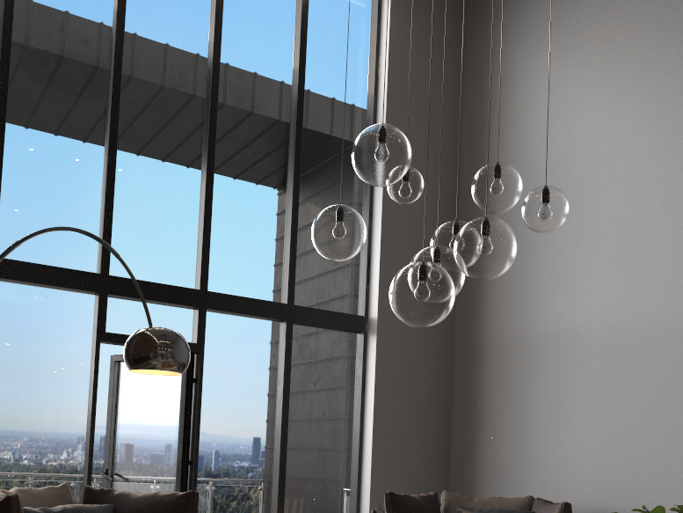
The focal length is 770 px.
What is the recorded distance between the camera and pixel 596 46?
7.08 metres

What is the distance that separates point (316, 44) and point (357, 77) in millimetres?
513

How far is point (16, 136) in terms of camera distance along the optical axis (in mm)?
6217

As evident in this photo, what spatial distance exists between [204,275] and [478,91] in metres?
3.51

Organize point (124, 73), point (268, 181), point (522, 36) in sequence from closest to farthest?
point (124, 73), point (268, 181), point (522, 36)

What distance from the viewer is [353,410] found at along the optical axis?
290 inches

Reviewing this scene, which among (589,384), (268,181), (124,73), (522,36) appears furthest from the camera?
(522,36)

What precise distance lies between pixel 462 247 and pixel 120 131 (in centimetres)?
450

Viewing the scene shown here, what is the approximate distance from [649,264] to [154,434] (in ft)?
14.0

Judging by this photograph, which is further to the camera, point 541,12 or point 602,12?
point 541,12

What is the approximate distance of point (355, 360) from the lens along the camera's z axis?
7498mm

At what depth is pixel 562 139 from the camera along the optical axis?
718 centimetres

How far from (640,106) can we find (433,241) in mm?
3625

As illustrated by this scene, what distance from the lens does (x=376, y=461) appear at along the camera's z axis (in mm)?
7082

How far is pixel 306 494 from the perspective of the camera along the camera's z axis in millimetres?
6913

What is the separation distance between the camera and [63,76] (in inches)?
257

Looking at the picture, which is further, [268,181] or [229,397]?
[268,181]

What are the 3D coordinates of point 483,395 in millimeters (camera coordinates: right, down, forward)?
(1365, 1322, 7344)

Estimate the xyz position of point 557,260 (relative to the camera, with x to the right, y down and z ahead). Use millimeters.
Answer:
(1885, 43, 6916)

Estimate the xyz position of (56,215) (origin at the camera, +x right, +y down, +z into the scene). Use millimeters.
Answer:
(-2271, -325, 6248)

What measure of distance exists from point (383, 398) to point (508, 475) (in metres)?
1.36

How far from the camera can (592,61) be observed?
7.08m

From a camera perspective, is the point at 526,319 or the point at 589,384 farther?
the point at 526,319
